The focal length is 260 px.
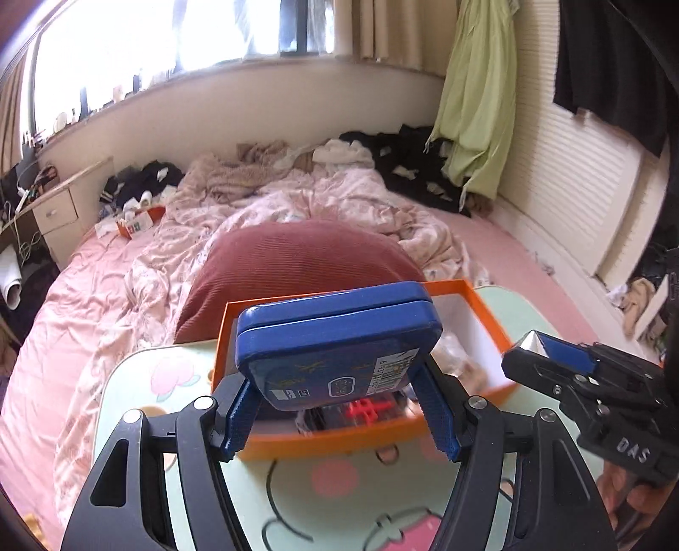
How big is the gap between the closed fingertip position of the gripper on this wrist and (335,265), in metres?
0.19

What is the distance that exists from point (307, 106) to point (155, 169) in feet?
2.57

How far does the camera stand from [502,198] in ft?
2.86

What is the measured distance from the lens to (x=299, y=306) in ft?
0.25

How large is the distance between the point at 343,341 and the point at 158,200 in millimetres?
1131

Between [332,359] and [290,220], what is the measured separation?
1.753 ft

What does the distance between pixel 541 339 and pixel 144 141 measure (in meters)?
1.55

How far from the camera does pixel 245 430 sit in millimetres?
76

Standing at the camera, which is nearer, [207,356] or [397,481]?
[397,481]

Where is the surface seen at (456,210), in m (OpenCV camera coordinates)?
(0.464, -0.298, 0.938)

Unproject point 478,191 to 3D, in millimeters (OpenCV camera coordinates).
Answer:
(508, -341, 816)

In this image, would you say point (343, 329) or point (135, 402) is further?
point (135, 402)

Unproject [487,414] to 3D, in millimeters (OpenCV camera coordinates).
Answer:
(46, 40, 64)

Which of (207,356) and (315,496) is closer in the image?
(315,496)

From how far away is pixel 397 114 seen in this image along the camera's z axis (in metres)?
1.09

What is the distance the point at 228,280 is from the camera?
27.5cm

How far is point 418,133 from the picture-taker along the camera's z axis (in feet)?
3.36

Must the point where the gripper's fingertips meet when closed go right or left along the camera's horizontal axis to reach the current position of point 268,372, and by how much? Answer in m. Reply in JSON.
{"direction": "left", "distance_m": 0.021}

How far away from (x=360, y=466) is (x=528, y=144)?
1.06 meters

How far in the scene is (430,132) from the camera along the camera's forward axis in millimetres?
1018

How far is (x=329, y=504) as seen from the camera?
0.485 feet

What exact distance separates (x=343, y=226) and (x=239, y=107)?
104.4 cm

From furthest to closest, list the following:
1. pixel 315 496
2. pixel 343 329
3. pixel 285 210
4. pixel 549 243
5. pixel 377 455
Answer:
pixel 549 243 > pixel 285 210 > pixel 377 455 > pixel 315 496 > pixel 343 329

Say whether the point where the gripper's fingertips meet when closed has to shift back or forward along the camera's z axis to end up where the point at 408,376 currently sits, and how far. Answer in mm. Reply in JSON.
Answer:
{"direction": "back", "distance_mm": 34}

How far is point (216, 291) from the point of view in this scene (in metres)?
0.27

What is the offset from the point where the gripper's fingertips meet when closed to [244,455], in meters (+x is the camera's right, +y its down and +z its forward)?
(-0.073, 0.096, 0.031)

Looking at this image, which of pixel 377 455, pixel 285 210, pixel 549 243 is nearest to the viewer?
pixel 377 455
